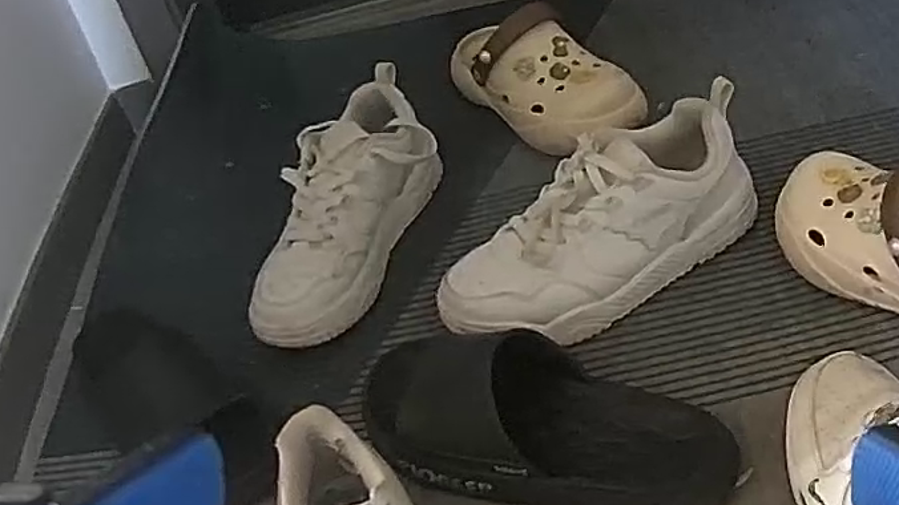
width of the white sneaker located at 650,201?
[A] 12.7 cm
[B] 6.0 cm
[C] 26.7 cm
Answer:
A
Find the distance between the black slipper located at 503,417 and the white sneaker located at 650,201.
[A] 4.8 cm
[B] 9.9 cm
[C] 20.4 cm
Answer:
C
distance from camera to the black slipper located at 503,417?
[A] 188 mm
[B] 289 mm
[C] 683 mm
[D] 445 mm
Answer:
C
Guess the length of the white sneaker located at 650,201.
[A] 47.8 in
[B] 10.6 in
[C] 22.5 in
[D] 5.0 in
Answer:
B
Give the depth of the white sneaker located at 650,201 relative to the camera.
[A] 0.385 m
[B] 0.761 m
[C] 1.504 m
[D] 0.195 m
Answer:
B
